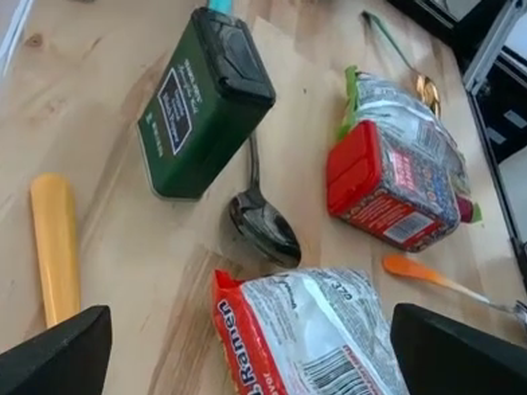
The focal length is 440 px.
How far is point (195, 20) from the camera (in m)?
0.208
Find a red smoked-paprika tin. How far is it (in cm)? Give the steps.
Position in the image: (390, 195)
Edge pixels: (330, 154), (451, 231)
Apparent span = sqrt((451 - 330)^2 + (231 - 154)^2) = 143 px
Real span ≈ 10.2 cm
Depth = focal length * real span / apparent span = 440 * 10.2 / 143 = 31.4 cm
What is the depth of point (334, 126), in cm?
37.8
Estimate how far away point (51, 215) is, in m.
0.202
